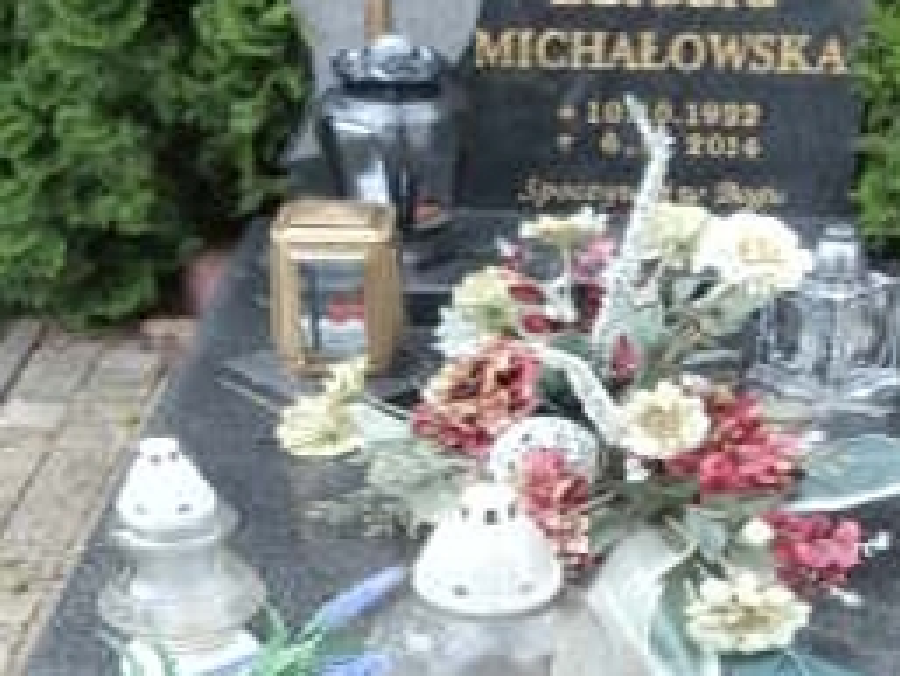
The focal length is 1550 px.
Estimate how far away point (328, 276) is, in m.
1.993
